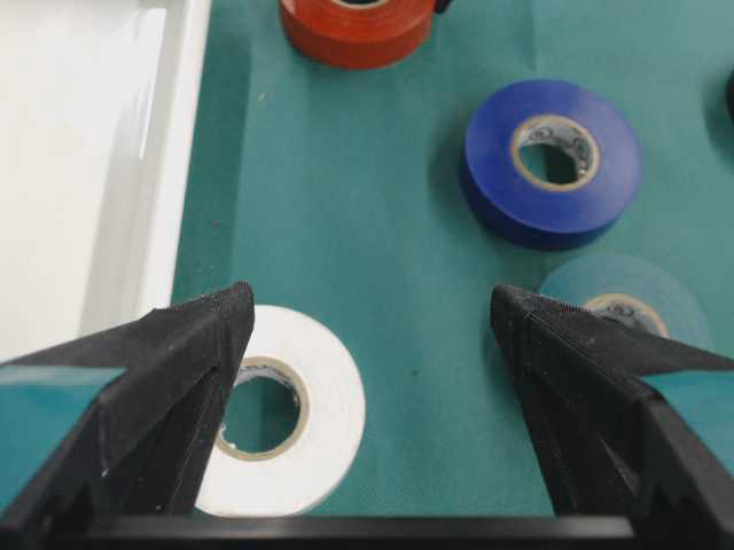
[INFO] the surface at column 23, row 367 depth estimate (mm): 107
[INFO] line length the surface at column 280, row 133 to the surface at column 23, row 367 (mm): 225
[INFO] the surface at column 647, row 359 distance from viewpoint (mm): 108
[INFO] the surface at column 280, row 133 depth estimate (mm): 319
[INFO] depth reading for the surface at column 547, row 267 (mm): 301
[INFO] the surface at column 643, row 256 depth estimate (mm): 306
[INFO] the surface at column 287, row 96 range from camera (mm): 326
